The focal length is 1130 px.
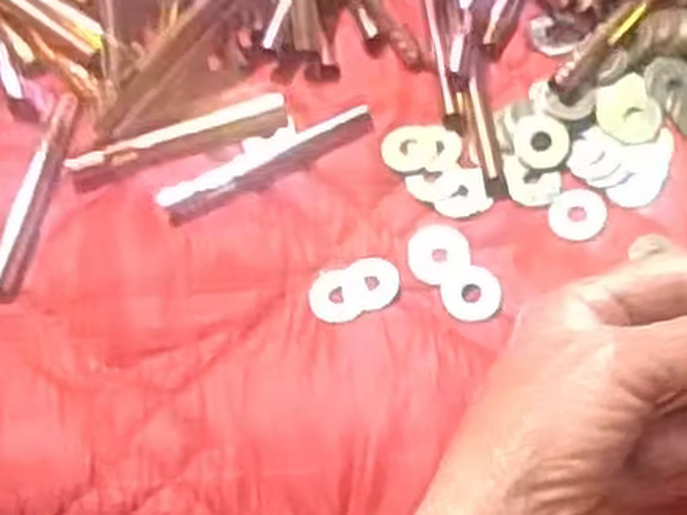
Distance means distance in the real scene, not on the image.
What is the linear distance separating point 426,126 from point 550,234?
70 millimetres

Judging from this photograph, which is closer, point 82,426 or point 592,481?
point 592,481

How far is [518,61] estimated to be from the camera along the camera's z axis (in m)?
0.474

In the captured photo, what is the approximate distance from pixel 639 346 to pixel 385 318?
0.450ft

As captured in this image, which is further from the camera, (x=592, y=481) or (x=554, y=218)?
(x=554, y=218)

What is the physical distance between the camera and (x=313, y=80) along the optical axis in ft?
1.558

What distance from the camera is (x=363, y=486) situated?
15.58 inches

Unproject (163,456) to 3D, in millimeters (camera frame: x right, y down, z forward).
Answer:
(-63, 71, 411)

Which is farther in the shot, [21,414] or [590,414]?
[21,414]

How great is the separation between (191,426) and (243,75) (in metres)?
0.152

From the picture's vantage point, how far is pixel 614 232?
0.429m

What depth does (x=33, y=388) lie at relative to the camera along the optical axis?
1.403ft

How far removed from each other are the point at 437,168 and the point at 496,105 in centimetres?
4.1

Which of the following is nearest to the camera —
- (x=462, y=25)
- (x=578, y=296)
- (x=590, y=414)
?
(x=590, y=414)

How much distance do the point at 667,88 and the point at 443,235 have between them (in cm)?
11.1

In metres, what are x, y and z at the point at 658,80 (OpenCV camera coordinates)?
(0.128, -0.072, 0.451)

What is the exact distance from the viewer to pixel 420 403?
1.334 ft

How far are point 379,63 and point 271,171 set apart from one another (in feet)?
0.213

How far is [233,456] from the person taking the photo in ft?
1.334

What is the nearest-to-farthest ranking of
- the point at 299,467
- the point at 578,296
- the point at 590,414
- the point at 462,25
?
the point at 590,414
the point at 578,296
the point at 299,467
the point at 462,25

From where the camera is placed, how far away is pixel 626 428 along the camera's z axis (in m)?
0.300

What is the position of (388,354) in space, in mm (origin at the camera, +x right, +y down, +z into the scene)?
(17, 36, 418)

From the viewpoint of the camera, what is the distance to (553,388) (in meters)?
0.303
